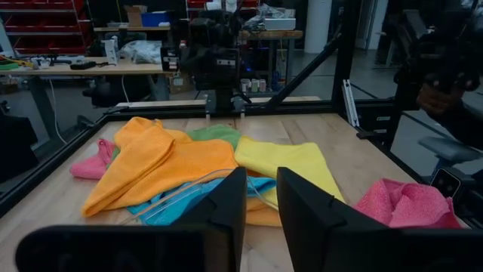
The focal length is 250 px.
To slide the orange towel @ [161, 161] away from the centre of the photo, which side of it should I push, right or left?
right
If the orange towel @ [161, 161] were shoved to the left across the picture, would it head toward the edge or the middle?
the edge
